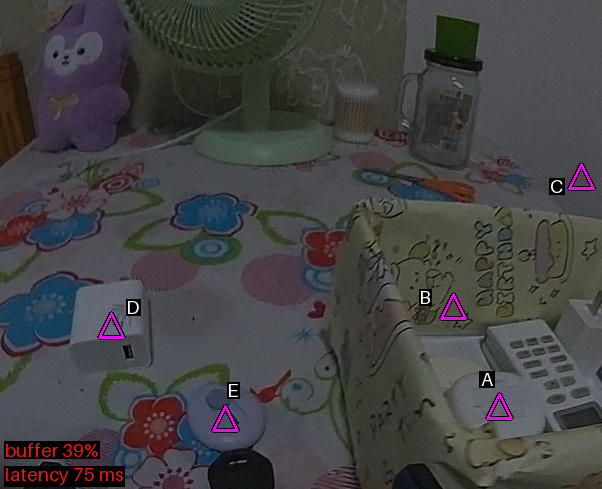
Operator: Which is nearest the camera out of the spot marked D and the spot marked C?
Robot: The spot marked D, I think.
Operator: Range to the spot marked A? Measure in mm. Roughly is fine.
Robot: Roughly 206 mm from the viewpoint.
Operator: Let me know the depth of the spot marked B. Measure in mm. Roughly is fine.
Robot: 274 mm or so.
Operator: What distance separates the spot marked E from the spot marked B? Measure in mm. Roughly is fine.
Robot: I get 146 mm.
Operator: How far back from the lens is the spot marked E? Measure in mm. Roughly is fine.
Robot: Estimated at 228 mm.
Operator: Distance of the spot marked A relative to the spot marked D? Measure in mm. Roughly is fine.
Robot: Just about 214 mm.
